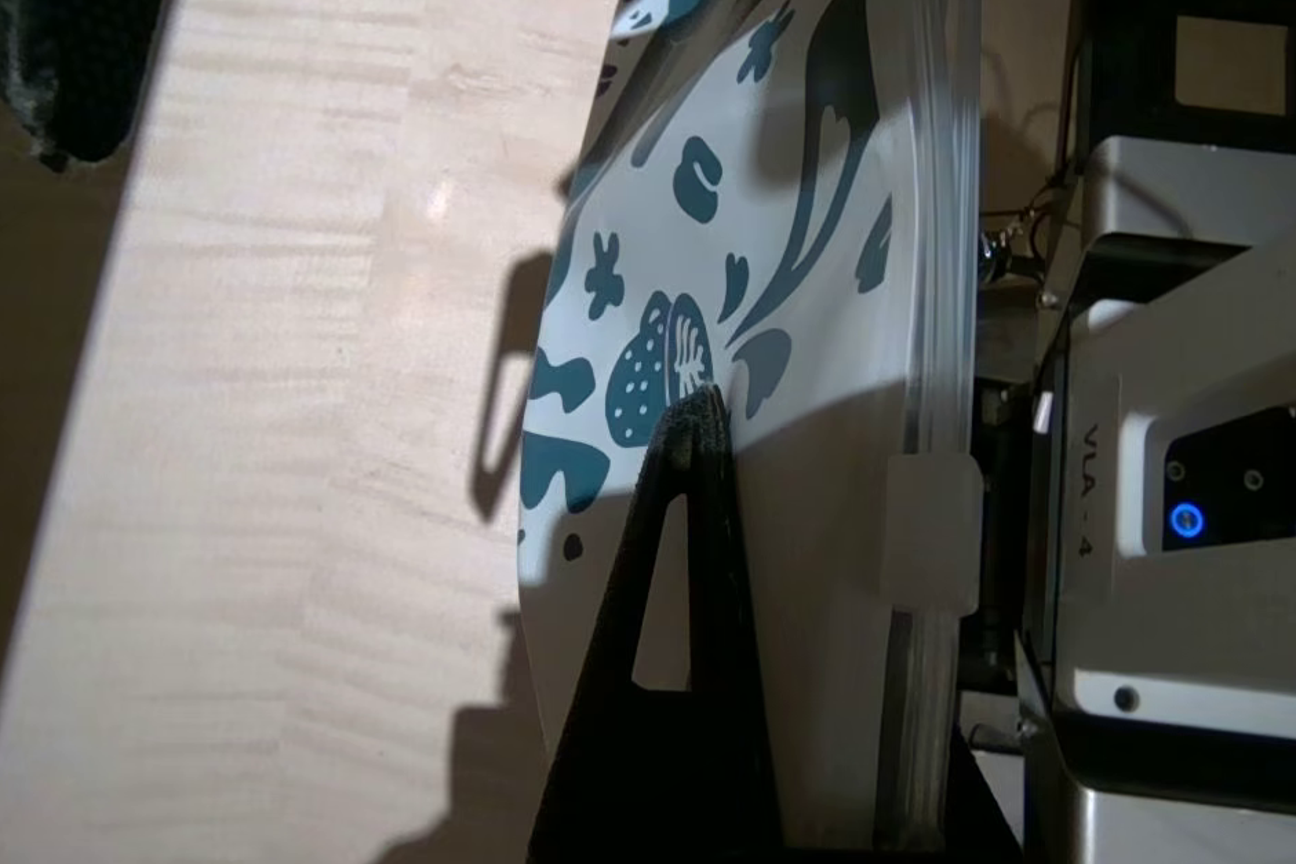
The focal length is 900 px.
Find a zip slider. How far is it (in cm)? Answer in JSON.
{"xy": [934, 536], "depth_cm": 6.9}
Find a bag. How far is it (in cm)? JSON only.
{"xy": [731, 219], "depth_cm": 12.1}
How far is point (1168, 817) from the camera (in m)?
0.387
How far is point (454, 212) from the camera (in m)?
0.275
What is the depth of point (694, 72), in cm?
14.5
